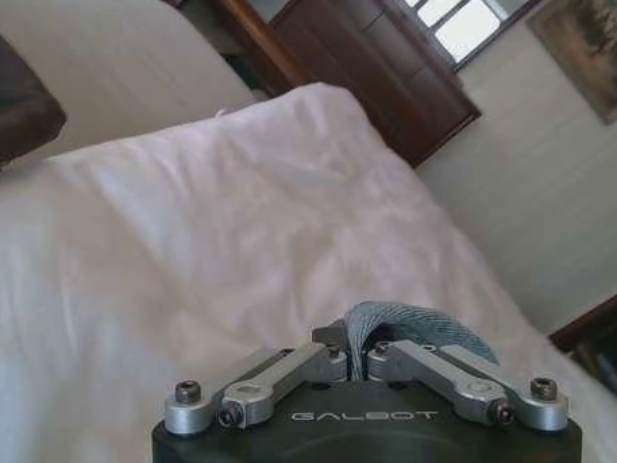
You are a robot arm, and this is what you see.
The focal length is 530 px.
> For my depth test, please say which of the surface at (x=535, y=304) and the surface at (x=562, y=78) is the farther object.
the surface at (x=535, y=304)
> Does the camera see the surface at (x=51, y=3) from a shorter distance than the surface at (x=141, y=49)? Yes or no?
yes
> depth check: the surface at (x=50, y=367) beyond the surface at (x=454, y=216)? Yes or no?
no
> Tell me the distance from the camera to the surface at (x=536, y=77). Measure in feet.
10.4 ft
